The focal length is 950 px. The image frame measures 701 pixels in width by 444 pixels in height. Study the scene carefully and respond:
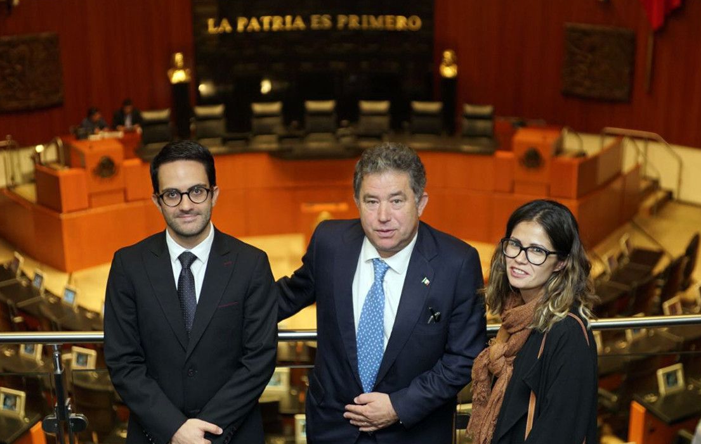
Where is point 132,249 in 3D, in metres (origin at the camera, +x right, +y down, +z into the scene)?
(-0.72, 0.09, 3.15)

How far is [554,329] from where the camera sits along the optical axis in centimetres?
275

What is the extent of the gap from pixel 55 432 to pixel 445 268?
1.67 meters

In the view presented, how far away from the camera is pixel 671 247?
12353 millimetres

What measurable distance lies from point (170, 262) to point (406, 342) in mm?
819

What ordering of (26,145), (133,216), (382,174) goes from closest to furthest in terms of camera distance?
1. (382,174)
2. (133,216)
3. (26,145)

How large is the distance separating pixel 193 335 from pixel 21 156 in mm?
12274

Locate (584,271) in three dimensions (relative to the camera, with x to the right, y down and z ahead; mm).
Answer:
(699, 148, 2845)

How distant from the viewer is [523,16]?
1559 cm

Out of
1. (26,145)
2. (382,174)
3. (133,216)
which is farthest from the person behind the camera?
(26,145)

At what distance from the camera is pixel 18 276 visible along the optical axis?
9968mm

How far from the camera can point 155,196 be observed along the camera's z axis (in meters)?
3.08

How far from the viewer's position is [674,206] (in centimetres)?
1404

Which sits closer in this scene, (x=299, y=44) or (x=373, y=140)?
(x=373, y=140)

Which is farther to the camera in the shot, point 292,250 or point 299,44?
point 299,44

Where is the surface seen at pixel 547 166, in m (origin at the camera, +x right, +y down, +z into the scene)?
(2.50, -0.70, 12.07)

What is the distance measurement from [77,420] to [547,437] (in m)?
1.86

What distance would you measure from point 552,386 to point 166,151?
142cm

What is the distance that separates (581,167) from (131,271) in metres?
9.56

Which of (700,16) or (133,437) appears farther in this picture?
(700,16)

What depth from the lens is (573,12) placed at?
590 inches

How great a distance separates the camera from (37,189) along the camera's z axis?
11.9 metres

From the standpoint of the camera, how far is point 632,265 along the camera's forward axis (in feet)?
33.0
